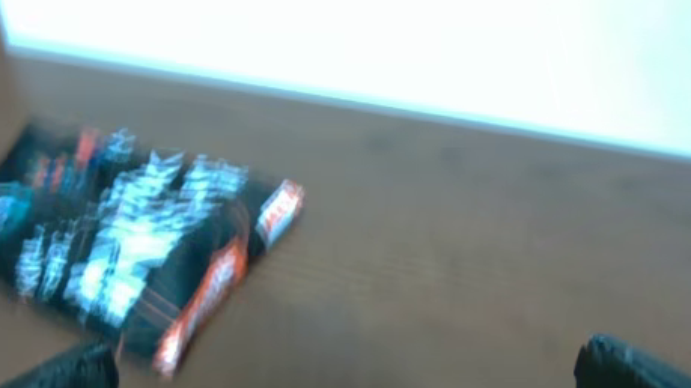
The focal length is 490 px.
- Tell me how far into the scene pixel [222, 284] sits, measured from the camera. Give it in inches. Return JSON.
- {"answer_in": 13.5}
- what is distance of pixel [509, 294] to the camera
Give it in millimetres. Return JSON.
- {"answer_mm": 387}
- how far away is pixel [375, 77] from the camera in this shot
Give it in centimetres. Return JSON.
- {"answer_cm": 61.2}
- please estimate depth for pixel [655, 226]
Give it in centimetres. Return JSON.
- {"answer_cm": 48.2}
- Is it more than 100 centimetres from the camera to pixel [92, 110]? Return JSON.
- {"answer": false}
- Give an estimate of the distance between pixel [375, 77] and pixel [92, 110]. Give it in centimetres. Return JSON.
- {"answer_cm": 33.4}
